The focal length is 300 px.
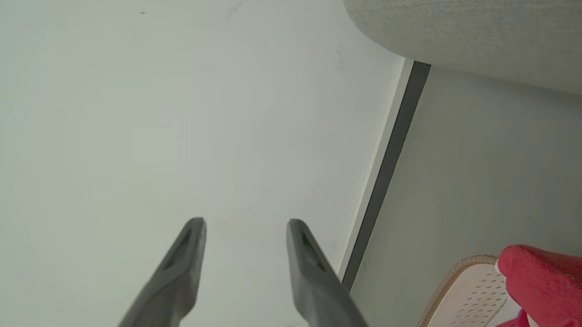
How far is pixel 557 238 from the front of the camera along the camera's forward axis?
0.447m

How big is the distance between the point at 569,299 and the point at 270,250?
0.641 metres

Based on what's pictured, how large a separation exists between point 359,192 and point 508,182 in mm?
338

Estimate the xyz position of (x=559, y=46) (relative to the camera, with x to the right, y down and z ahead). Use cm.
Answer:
(14.6, -6.4, 18.6)

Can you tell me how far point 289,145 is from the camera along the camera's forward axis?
0.712m

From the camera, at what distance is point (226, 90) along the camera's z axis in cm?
63.0

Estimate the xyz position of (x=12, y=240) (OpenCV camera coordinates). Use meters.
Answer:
(-0.682, 0.181, 0.615)

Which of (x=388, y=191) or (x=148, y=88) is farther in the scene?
(x=388, y=191)

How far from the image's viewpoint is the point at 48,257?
2.150 ft

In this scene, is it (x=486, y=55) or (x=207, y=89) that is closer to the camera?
(x=486, y=55)

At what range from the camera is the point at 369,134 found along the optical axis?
754 millimetres

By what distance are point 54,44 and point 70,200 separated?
330 mm

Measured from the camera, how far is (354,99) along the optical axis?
71.0 cm

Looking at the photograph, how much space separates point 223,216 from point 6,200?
1.641 feet

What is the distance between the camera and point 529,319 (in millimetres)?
369

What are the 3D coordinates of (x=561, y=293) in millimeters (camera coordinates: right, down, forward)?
(250, 119, 282)

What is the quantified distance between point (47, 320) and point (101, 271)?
27.3cm

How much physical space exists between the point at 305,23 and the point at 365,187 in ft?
1.346

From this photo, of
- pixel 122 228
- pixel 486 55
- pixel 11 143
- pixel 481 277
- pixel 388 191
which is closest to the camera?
pixel 486 55

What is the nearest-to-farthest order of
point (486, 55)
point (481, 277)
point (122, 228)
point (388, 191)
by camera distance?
point (486, 55), point (481, 277), point (122, 228), point (388, 191)

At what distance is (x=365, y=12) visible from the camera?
1.160 ft

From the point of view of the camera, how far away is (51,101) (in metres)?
0.545

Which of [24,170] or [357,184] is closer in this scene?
[24,170]
